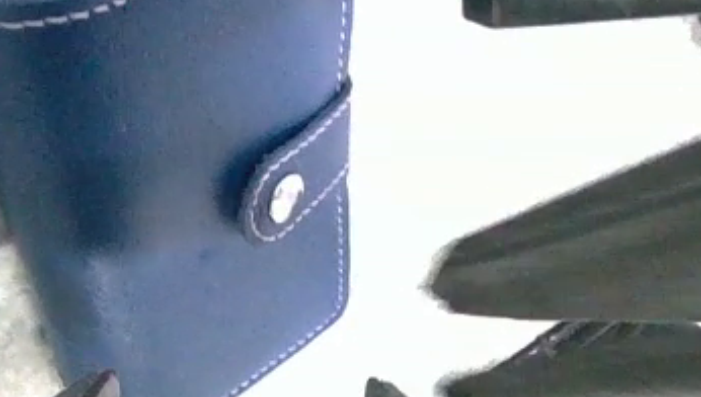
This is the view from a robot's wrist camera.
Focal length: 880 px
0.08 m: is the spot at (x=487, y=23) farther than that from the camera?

Yes.

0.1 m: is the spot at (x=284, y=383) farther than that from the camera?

Yes.

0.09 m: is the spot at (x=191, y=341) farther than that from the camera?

Yes.

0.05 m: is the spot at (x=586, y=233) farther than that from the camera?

Yes.

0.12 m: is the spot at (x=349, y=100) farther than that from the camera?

Yes.

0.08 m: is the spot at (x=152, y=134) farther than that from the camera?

Yes.

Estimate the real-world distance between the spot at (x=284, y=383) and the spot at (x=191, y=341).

0.106 m.

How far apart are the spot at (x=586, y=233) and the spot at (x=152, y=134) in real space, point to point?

0.069 m.

